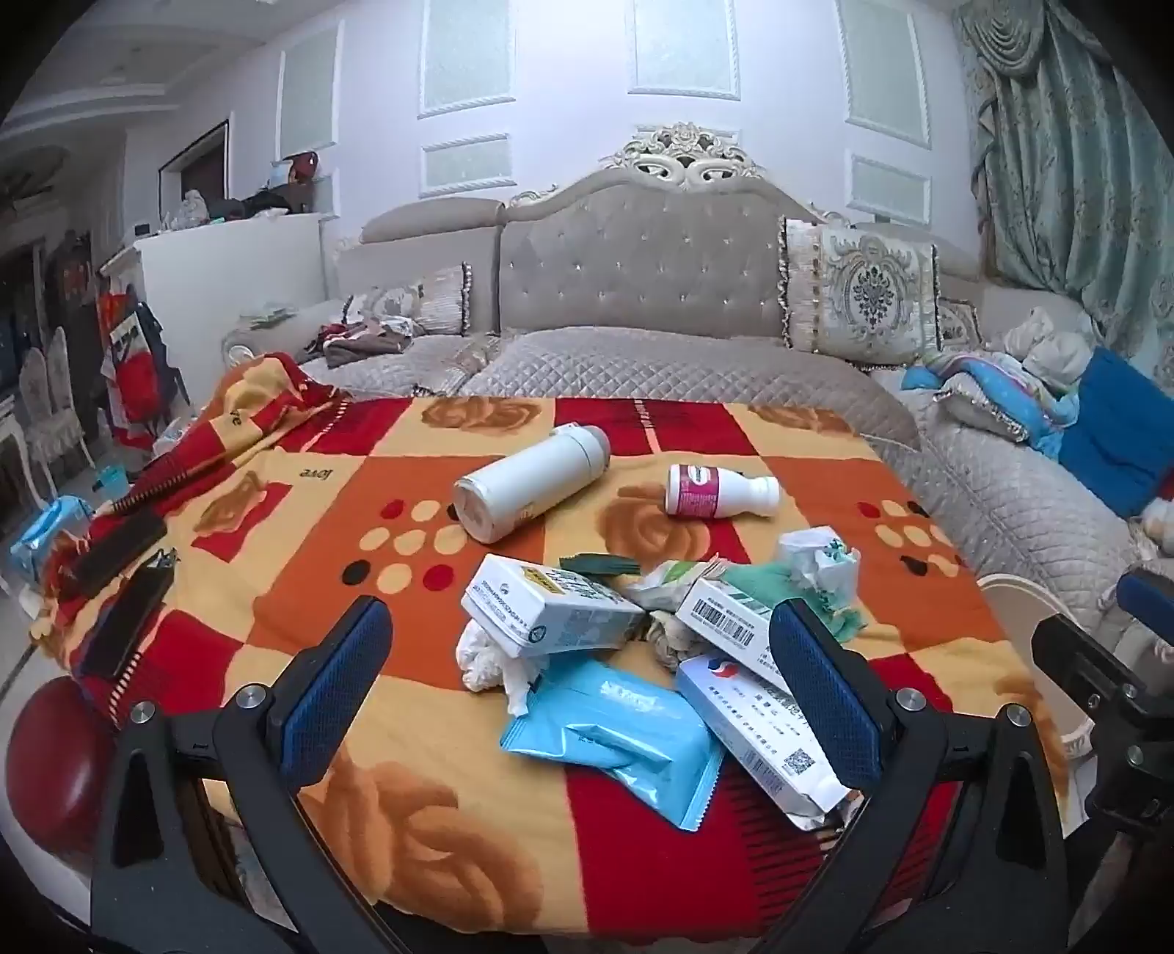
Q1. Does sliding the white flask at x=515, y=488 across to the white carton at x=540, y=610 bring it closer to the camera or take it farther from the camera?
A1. closer

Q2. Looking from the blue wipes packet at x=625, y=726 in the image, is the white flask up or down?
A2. up

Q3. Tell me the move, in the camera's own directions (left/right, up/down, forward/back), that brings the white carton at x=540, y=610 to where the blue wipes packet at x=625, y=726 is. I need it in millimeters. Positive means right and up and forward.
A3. [43, -72, 10]

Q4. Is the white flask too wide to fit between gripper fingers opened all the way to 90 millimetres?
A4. No

